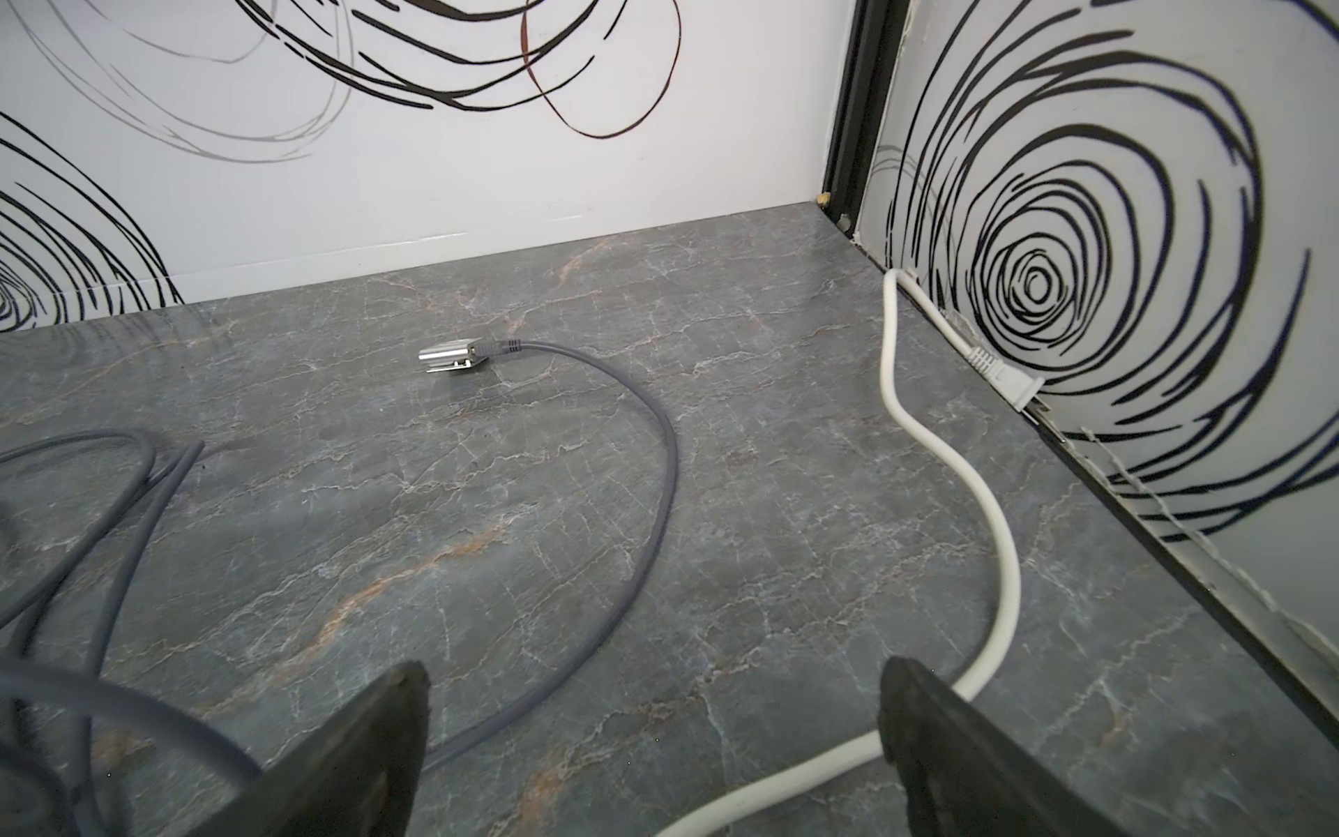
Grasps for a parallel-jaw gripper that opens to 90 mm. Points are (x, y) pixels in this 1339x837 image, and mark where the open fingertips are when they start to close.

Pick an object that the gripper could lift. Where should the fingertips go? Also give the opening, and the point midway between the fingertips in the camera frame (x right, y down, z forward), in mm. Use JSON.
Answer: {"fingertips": [[614, 405], [649, 380]], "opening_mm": 27, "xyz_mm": [-14, -14, 276]}

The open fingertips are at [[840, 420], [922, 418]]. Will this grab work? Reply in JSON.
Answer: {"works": true}

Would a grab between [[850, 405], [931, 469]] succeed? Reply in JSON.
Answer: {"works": false, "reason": "finger_hits_object"}

